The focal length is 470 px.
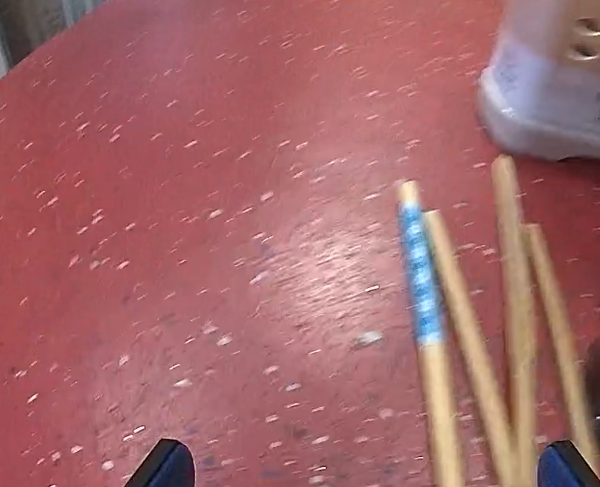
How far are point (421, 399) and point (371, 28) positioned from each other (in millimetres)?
318

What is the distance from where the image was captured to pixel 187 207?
216 millimetres

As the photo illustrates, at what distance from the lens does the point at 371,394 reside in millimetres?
150

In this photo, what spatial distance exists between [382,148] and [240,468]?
172mm

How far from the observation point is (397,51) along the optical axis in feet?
1.09

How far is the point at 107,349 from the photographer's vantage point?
16.5 centimetres

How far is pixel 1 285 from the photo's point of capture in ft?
0.62

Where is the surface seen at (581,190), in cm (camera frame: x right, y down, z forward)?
(14.9, -3.4, 22.2)

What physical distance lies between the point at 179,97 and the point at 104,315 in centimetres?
16.5

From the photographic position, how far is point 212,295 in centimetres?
18.1

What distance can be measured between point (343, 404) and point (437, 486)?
4.1 centimetres

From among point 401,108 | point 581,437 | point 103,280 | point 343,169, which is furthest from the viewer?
point 401,108

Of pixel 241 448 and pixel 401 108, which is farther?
pixel 401 108

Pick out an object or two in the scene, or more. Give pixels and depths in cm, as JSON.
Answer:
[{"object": "red desk", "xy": [128, 250], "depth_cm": 19.9}, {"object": "chopsticks", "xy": [482, 404], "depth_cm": 14.1}]

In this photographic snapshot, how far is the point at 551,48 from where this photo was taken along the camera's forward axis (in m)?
0.20

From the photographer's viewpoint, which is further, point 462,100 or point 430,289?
point 462,100

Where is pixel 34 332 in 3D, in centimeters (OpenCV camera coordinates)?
(-11.1, 3.2, 17.2)

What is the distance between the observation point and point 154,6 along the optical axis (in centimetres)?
44.0
